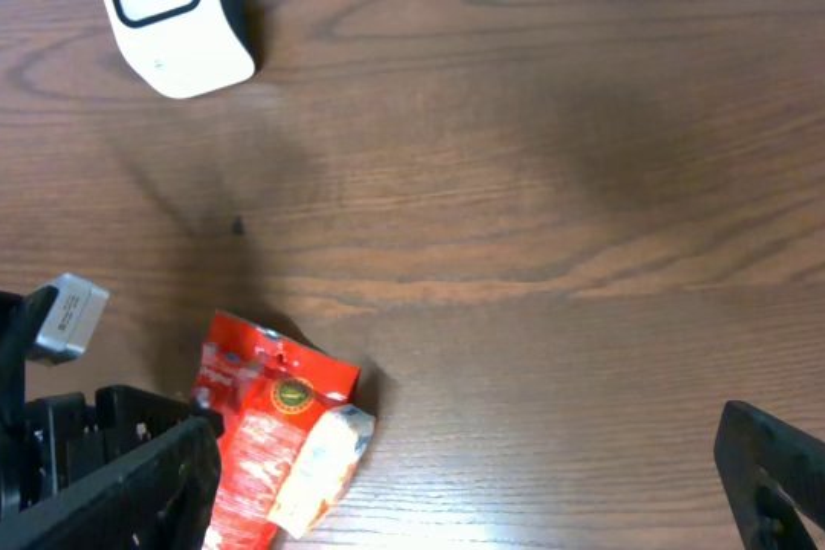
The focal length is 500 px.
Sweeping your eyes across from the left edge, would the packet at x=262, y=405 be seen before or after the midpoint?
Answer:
before
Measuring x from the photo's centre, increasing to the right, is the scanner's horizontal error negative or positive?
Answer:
negative
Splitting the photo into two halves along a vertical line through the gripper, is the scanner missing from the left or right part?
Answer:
right
